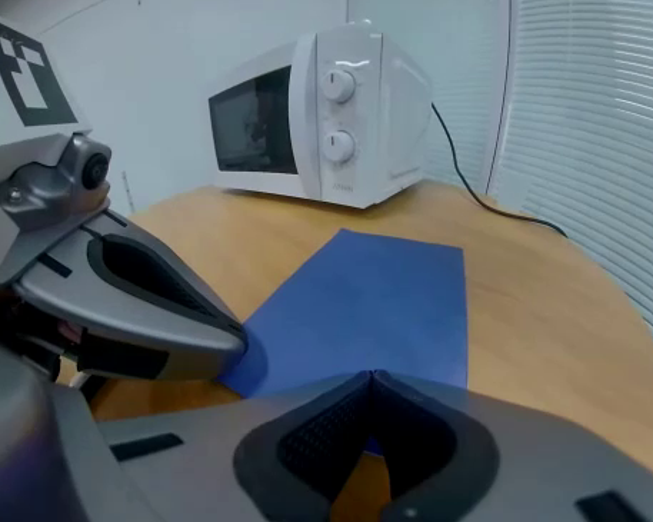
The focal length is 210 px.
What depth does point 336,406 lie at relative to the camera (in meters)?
0.072

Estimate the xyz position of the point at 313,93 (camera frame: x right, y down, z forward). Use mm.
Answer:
(-26, -216, 245)

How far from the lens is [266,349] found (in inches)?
5.17

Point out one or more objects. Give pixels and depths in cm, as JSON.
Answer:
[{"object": "notebook", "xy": [377, 295], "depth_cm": 16.3}]

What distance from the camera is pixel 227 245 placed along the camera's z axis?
26.9 centimetres

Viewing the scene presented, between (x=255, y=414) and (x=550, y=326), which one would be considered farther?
(x=550, y=326)

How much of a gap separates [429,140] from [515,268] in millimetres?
677

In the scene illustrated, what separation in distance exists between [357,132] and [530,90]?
1.648ft

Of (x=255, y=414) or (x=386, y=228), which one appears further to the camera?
(x=386, y=228)

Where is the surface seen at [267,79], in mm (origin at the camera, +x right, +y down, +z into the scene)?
(-103, -275, 282)

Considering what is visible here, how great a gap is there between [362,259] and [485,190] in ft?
1.780

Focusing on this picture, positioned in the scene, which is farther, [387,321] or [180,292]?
[387,321]

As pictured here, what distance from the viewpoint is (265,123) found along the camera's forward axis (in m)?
0.329

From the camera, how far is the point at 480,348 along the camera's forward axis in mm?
109

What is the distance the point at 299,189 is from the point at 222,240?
5.64 inches

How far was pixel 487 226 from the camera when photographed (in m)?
0.267

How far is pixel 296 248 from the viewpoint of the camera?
0.244 m

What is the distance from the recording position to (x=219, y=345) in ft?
0.312
